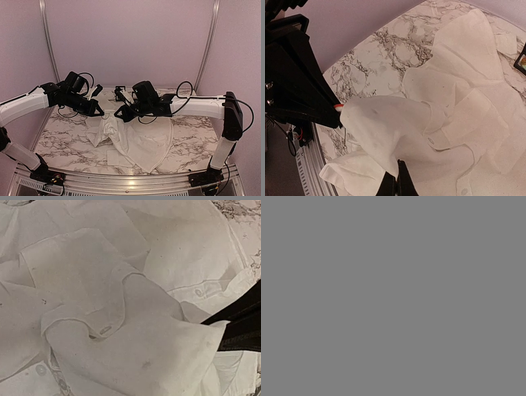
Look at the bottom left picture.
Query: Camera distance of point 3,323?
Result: Looks like 22.2 centimetres.
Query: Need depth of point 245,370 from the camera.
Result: About 34.3 centimetres from the camera.
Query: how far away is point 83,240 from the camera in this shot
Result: Around 28.3 centimetres.
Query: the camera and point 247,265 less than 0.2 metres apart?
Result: No
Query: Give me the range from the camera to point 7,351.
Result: 22.0 centimetres or so.
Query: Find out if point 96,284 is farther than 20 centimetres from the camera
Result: Yes
